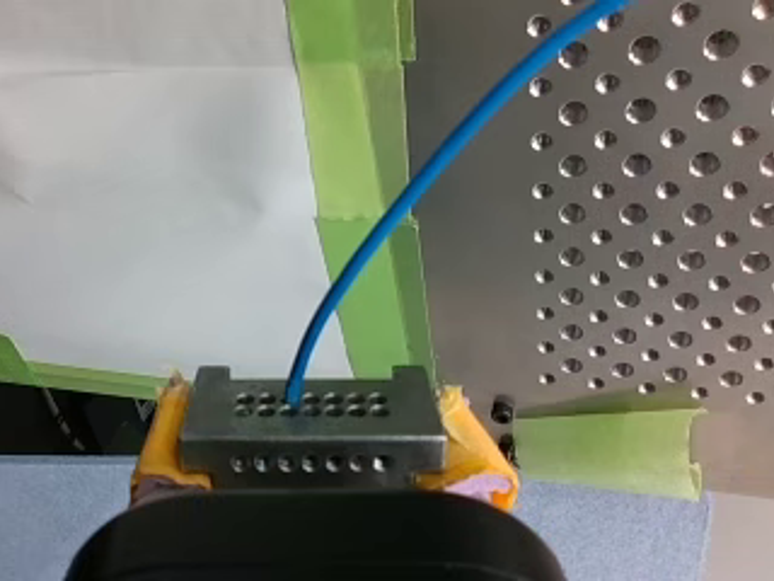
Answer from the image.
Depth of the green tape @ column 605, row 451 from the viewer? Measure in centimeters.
32.9 centimeters from the camera.
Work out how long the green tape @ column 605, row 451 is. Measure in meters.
Approximately 0.074 meters.
